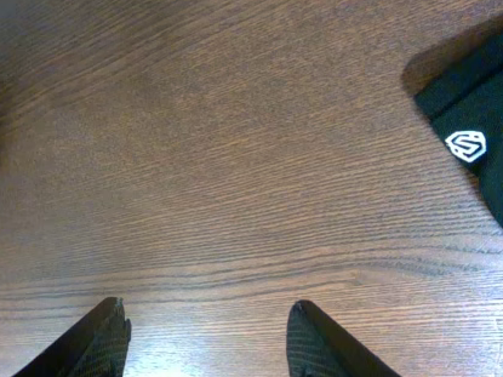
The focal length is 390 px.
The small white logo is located 17 cm from the end effector's fingertips.
